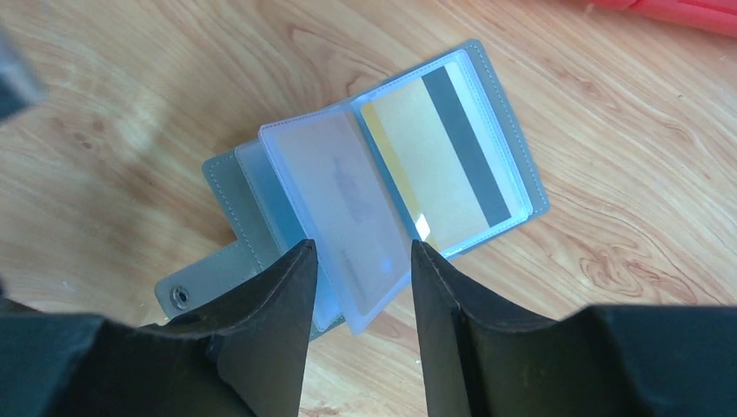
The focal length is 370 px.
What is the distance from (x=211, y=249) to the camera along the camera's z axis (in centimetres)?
19.8

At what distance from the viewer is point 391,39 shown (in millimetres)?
196

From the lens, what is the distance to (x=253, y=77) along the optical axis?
192mm

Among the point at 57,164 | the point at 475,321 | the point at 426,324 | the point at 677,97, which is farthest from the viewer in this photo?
the point at 677,97

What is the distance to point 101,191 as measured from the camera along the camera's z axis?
19.0 cm

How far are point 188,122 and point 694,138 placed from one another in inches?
11.30

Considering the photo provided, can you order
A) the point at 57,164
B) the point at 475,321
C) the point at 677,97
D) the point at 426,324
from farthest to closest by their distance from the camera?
the point at 677,97 > the point at 57,164 > the point at 426,324 > the point at 475,321

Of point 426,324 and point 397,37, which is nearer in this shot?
point 426,324

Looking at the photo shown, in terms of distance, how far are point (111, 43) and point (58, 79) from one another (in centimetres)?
3.1

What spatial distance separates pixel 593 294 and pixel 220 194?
8.50 inches

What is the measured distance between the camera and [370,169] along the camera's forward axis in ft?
0.59

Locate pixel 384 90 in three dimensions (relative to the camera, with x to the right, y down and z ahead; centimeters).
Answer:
(1.0, -5.6, 18.0)

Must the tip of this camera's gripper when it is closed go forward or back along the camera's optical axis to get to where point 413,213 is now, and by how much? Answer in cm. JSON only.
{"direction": "forward", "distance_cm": 4.5}

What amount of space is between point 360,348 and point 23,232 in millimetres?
186

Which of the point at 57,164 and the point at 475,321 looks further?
the point at 57,164

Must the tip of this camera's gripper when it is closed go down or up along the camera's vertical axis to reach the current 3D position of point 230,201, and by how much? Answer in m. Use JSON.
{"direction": "up", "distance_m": 0.020}

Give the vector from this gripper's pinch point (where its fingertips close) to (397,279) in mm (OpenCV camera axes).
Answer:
(22, 18, 36)

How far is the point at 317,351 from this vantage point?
20.9 cm

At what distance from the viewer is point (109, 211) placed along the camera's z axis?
19.1 cm

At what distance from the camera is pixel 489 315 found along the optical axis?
7.5cm

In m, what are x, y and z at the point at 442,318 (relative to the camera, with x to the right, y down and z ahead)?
(0.018, 0.026, 0.086)

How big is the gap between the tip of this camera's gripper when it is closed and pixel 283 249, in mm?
36

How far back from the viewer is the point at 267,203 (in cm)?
16.3

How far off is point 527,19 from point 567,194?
0.327 ft

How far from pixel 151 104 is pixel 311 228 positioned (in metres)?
0.11

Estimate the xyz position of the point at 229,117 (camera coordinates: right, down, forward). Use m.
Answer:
(-0.070, -0.046, 0.192)
